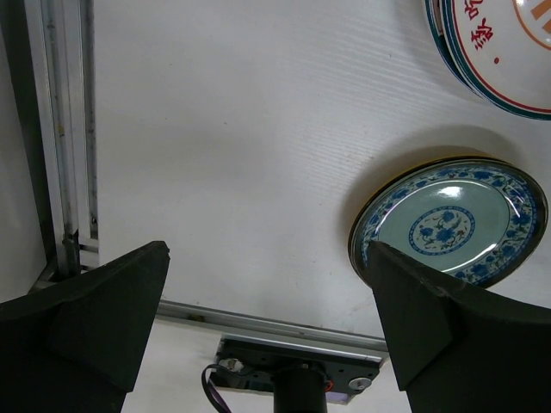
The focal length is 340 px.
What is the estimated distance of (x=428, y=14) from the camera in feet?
0.621

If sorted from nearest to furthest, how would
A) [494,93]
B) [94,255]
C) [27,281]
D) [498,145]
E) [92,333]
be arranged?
1. [92,333]
2. [494,93]
3. [498,145]
4. [94,255]
5. [27,281]

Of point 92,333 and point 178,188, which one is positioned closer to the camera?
point 92,333

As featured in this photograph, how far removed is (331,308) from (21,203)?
0.319 meters

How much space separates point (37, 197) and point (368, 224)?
0.316 meters

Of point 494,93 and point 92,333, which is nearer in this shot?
point 92,333

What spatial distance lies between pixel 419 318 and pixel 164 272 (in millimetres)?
107

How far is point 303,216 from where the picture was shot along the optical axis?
282mm

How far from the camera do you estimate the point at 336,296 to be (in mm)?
341

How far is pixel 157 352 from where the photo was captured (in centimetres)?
39.1

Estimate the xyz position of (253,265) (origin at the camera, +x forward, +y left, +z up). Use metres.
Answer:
(0.315, 0.023, -0.050)

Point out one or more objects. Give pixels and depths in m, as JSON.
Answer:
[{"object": "metal rail", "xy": [65, 129], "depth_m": 0.272}, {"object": "teal patterned plate", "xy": [449, 226], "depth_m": 0.276}, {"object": "white plate", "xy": [508, 52], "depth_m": 0.193}]

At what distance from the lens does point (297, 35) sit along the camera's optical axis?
20.1 centimetres

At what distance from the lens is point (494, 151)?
247mm

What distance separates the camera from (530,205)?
0.252 m

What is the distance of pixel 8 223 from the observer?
30.3 centimetres

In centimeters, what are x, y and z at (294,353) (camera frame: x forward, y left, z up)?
(40.4, -2.0, -17.1)

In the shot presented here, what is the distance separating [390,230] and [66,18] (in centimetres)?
27.1
